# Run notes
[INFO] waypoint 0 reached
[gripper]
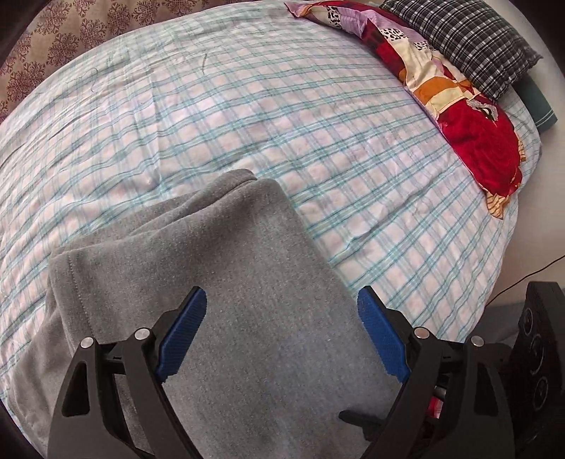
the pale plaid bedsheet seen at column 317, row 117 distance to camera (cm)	23.6
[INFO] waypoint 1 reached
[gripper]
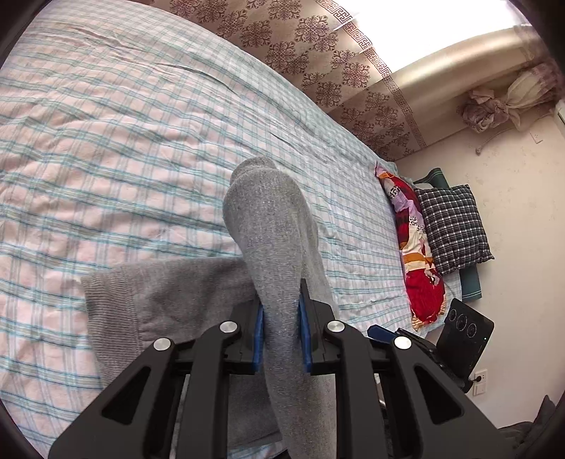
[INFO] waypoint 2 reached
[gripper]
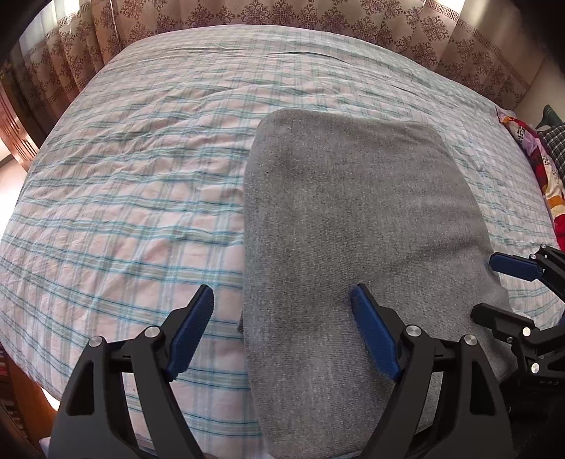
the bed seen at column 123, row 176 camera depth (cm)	19.0
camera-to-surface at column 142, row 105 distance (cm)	23.5
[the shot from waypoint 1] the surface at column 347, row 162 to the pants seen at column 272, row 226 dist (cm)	62.0
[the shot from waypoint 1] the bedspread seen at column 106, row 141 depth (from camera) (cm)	17.0
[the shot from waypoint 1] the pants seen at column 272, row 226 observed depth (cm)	11.3
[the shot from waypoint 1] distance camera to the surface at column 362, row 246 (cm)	53.3
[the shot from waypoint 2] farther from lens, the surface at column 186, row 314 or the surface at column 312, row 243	surface at column 312, row 243
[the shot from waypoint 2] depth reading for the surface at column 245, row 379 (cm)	11.1
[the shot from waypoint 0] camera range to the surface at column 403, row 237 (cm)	20.4
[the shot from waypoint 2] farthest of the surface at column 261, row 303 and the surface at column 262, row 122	surface at column 262, row 122
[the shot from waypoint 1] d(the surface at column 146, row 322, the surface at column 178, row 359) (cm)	10.4
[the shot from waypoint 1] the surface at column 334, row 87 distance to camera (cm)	77.9
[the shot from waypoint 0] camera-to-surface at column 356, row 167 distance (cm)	22.7
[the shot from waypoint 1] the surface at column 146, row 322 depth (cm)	13.7
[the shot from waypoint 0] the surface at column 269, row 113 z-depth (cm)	22.3
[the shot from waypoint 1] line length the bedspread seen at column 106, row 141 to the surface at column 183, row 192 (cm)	11.8
